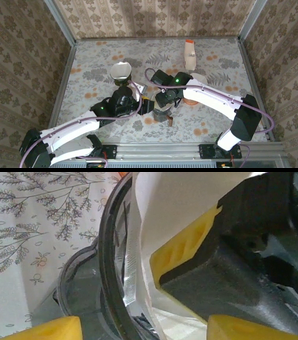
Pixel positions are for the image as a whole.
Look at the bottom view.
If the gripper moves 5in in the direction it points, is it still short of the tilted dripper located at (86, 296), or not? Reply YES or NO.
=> NO
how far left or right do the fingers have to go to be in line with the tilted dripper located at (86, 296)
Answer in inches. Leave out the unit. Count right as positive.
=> -1.3
